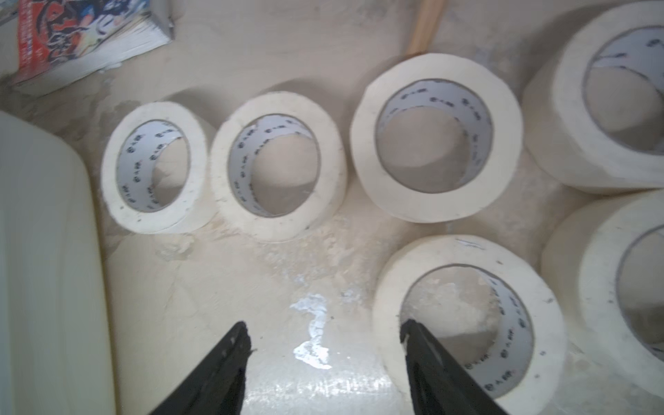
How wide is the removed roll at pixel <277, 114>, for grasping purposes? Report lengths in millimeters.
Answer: 114 millimeters
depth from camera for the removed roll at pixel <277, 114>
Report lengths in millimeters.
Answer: 194 millimeters
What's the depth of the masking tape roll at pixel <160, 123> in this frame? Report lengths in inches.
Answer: 8.7 inches
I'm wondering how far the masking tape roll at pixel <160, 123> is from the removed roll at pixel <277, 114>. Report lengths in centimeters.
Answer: 11.9 centimeters
